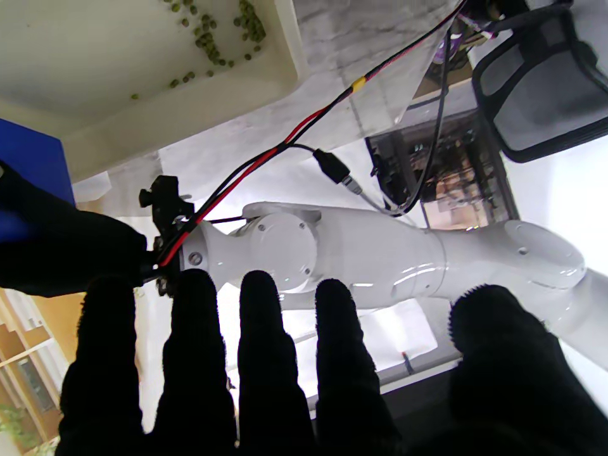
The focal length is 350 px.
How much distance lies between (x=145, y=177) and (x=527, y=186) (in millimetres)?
1915

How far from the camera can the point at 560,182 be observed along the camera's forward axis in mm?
1628

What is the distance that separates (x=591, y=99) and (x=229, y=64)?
53.94 inches

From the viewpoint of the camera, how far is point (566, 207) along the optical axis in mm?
1655

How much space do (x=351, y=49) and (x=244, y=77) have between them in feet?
0.45

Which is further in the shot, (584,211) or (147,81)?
(584,211)

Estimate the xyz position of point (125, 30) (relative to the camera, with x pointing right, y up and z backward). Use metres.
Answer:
(-0.127, 0.140, -0.237)

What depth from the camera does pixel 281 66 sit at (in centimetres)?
32.5

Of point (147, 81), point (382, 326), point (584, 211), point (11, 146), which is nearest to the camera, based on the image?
point (11, 146)

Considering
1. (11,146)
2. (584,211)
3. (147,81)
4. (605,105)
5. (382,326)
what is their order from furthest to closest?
(382,326) > (584,211) > (605,105) > (147,81) > (11,146)

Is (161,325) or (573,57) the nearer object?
(161,325)

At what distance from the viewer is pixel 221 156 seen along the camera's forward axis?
62.4 cm

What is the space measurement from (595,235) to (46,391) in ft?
6.57

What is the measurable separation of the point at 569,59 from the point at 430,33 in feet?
3.72

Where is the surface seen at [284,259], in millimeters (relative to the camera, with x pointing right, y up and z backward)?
(-19, -30, -321)

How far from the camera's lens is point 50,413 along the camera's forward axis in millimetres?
434

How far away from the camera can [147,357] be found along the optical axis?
2.230 feet

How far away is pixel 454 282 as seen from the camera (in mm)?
372

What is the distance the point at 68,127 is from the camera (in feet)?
1.09

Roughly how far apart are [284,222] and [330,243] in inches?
2.04

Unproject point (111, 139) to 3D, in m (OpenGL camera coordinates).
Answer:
(-0.203, 0.093, -0.350)

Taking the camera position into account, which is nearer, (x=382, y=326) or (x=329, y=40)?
(x=329, y=40)

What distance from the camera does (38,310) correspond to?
1.633 feet
